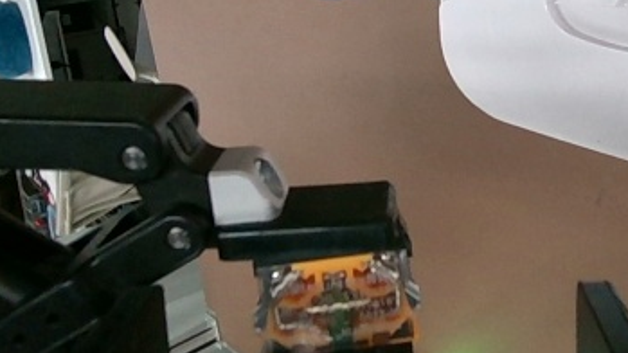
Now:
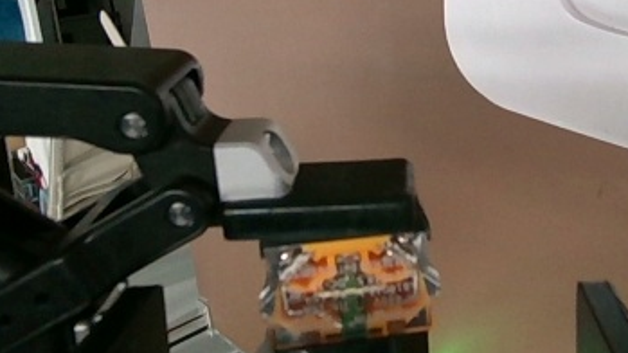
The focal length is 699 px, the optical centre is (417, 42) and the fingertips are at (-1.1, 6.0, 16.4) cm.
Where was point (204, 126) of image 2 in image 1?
[199, 156]
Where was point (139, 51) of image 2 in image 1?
[139, 85]
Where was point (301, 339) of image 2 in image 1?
[293, 351]
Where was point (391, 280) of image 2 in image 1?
[375, 295]
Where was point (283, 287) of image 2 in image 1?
[275, 303]
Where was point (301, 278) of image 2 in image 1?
[291, 294]
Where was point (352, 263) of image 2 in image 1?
[338, 280]
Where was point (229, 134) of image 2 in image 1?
[222, 163]
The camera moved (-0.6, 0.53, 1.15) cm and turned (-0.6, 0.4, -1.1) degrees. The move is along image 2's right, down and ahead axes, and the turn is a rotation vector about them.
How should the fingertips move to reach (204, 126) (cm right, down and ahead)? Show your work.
Match in image 1: (199, 156)
Lens distortion: small, but the shift is too small to rely on once the turn is undone
Depth ≈ 14.5 cm
Right of the camera = (x − centre x) × depth / focal length = (204 − 417) × 14.5 / 699 = -4.4 cm
Down from the camera = (y − centre y) × depth / focal length = (126 − 42) × 14.5 / 699 = 1.7 cm
From the fingertips = (right, down, depth) − fingertips = (-4.4, 1.7, 14.5) − (-1.1, 6.0, 16.4) = (-3.3, -4.3, -1.9) cm
Between the fingers? no
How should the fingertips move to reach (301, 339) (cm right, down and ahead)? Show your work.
Match in image 1: (293, 351)
Lens distortion: small
Corrected for the turn = (293, 351) rotated by (0.6, -0.4, 1.1) degrees = (283, 340)
Shift in x = 283 − 301 = -18 px
Pixels from centre = 283 − 417 = -134 px
Depth = (focal length × move right − pixels from centre × move ahead) / shift = (699 × (-0.6) − (-134) × 1.15) / (-18) = (-419.4 − (-154.1)) / (-18) = -265.3 / (-18) = 14.7 cm
Right of the camera = (x − centre x) × depth / focal length = (301 − 417) × 14.7 / 699 = -2.4 cm
Down from the camera = (y − centre y) × depth / focal length = (339 − 42) × 14.7 / 699 = 6.2 cm
From the fingertips = (right, down, depth) − fingertips = (-2.4, 6.2, 14.7) − (-1.1, 6.0, 16.4) = (-1.3, 0.2, -1.7) cm
Between the fingers? yes
